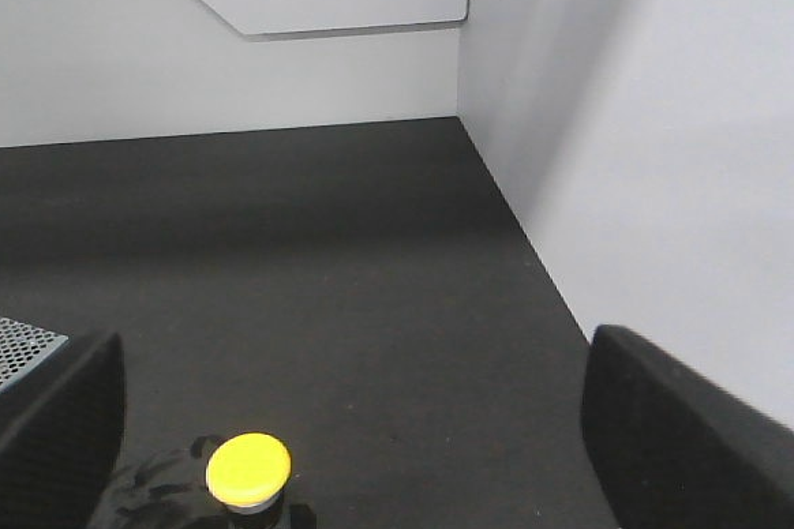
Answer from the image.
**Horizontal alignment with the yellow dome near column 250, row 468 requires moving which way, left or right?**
left

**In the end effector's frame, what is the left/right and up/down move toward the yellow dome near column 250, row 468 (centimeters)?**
4.7 left, 15.3 down

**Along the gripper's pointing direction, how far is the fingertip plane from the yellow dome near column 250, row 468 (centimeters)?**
14.7

